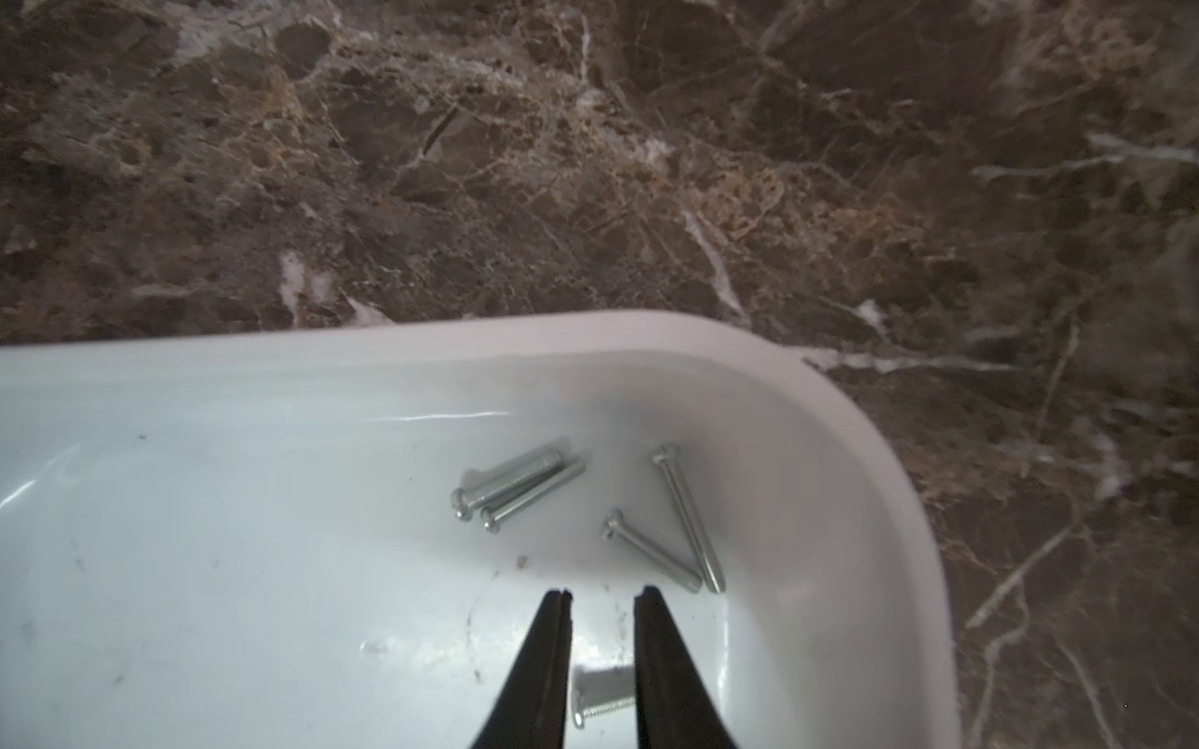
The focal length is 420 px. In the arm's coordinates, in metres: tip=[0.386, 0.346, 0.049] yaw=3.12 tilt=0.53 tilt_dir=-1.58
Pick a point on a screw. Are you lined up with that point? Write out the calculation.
Screw: at (618, 532)
Spot straight below the gripper: (598, 562)
Error right in the picture: about 0.007 m
Error up in the picture: about 0.009 m
Picture right, in the arm's axes = (cos(yaw), sin(yaw)) = (cos(3.12), sin(3.12)) = (-1.000, 0.022)
Picture up, in the arm's axes = (-sin(yaw), cos(yaw)) = (-0.022, -1.000)
Move = error right * picture right + error up * picture up = 0.007 * (-1.000, 0.022) + 0.009 * (-0.022, -1.000) = (-0.007, -0.009) m
New position = tip + move = (0.386, 0.346) + (-0.007, -0.009) = (0.379, 0.337) m
Length of the move = sqrt((-0.007)^2 + (-0.009)^2) = 0.011 m
Lined up (within 0.02 m)? 0.011 < 0.02, so yes
